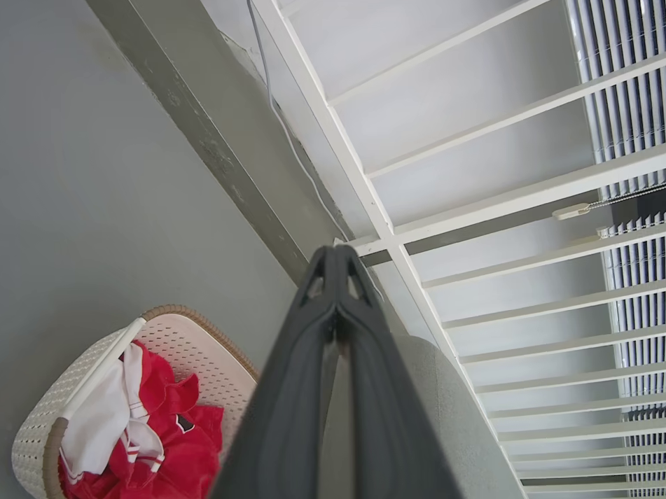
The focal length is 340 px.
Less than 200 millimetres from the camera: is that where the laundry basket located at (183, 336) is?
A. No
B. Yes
A. No
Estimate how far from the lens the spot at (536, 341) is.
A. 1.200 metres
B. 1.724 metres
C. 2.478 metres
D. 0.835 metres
A. 1.200 metres
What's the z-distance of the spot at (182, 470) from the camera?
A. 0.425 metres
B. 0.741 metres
A. 0.425 metres
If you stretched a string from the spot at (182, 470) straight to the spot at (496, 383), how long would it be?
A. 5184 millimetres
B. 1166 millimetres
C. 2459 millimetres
B. 1166 millimetres
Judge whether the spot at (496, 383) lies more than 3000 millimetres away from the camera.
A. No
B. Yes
A. No
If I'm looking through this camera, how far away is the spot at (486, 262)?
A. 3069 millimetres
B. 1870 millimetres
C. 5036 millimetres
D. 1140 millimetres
D. 1140 millimetres
